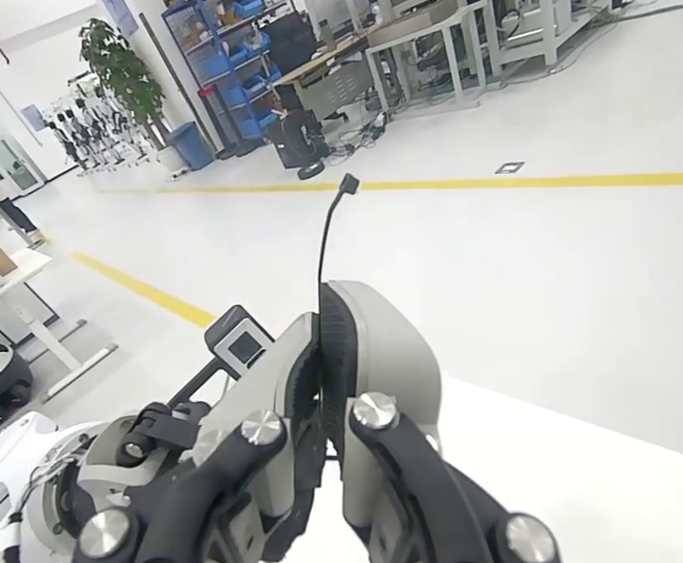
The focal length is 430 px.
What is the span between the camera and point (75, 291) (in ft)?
11.964

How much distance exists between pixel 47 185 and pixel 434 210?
650.9 cm

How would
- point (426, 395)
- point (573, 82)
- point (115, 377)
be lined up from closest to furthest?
point (426, 395), point (115, 377), point (573, 82)

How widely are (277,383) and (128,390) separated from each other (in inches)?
92.86

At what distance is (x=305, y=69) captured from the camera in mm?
3862

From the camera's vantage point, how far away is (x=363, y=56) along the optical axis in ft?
13.565

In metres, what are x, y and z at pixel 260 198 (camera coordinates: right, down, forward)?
(-0.748, -0.727, 3.829)

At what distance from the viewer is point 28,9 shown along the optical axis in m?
5.727

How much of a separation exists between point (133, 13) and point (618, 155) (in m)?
4.885

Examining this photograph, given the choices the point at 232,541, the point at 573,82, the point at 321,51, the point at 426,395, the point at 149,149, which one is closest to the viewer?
the point at 232,541

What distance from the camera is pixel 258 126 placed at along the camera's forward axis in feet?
16.532

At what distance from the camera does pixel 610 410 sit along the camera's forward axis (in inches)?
47.57

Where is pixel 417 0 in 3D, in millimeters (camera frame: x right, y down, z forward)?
(619, -2360, 3803)

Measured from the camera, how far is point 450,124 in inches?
134.93

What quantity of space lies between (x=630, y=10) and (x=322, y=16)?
2.540 metres

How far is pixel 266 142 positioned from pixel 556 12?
308.0 cm

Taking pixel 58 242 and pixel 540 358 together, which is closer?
pixel 540 358

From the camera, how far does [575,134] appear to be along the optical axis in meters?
2.531

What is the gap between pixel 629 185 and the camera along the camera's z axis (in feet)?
6.507

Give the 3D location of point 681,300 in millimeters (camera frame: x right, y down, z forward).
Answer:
(1070, 68, 1409)

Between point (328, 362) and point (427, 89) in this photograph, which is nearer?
point (328, 362)

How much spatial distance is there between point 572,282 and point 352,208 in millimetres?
1592

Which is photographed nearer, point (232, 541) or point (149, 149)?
point (232, 541)
